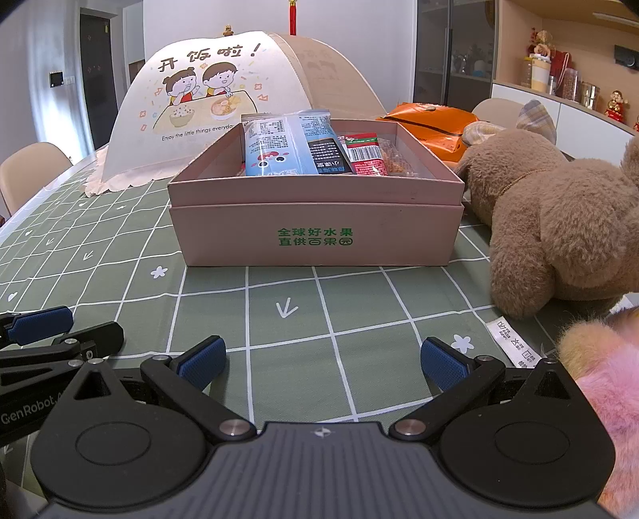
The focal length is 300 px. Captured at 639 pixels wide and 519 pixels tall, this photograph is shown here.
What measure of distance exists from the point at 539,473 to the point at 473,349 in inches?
4.97

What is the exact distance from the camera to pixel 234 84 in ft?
1.240

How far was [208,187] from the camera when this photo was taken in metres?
0.174

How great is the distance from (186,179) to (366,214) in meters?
0.133

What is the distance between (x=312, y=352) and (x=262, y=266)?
0.083m

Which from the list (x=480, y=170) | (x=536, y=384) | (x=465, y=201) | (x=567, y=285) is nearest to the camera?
(x=536, y=384)

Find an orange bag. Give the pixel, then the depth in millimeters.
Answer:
(431, 124), 345 millimeters

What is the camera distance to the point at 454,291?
19.0 centimetres

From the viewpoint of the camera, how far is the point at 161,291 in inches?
7.48

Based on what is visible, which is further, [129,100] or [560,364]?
[129,100]

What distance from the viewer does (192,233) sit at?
0.194 m

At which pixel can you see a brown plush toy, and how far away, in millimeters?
(559, 208), 117 millimeters

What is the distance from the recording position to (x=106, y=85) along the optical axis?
2.346 metres

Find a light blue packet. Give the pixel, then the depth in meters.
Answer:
(272,148), 0.232 meters

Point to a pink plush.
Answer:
(607, 379)

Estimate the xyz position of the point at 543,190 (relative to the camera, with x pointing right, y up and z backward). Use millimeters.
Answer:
(137, 49, -143)

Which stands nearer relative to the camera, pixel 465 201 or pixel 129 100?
pixel 465 201

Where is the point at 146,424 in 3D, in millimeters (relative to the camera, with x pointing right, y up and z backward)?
(-38, -33, -49)

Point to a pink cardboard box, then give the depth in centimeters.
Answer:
[316, 232], 19.4 centimeters

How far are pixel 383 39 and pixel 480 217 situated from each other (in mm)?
1967

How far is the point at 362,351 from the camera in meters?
0.154

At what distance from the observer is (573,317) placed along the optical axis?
0.515ft
